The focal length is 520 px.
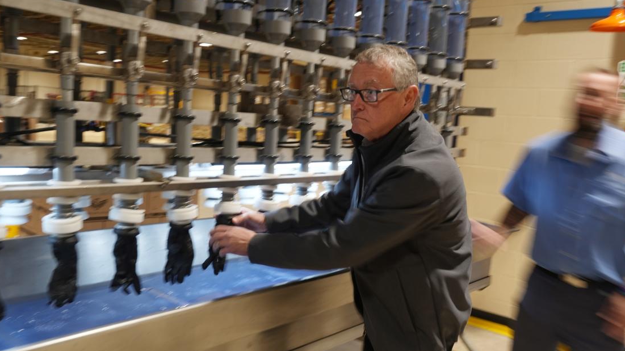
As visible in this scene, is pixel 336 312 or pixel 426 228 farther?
pixel 336 312

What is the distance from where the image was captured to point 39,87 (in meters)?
4.22

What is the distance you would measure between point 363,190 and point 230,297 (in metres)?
0.42

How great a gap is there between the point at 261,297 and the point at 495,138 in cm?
227

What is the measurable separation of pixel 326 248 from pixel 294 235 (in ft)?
0.30

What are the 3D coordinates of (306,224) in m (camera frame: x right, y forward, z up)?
(-0.02, 1.51, -0.14)

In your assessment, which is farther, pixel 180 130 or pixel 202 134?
pixel 202 134

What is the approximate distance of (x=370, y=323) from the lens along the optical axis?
1.27 m

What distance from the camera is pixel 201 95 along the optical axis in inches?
257

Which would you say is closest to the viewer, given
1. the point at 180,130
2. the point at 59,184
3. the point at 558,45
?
the point at 59,184

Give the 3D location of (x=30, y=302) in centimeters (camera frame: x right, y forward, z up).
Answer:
(-69, 126, -31)

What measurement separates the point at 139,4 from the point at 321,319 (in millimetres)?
1004

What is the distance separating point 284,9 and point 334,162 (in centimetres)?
56

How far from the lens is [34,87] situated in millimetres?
2602

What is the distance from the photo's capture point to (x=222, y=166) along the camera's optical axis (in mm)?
1492

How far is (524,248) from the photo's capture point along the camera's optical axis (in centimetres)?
305

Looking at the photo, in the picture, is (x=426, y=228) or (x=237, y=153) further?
(x=237, y=153)

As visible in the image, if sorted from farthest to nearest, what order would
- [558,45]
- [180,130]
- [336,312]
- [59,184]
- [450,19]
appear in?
[558,45] > [450,19] > [336,312] > [180,130] > [59,184]

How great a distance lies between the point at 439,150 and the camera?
120 cm

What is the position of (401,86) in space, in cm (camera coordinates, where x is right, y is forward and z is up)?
(21, 120, 21)

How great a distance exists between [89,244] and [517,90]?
2497mm

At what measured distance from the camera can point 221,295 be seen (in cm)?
134

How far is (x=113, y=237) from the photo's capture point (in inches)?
63.1
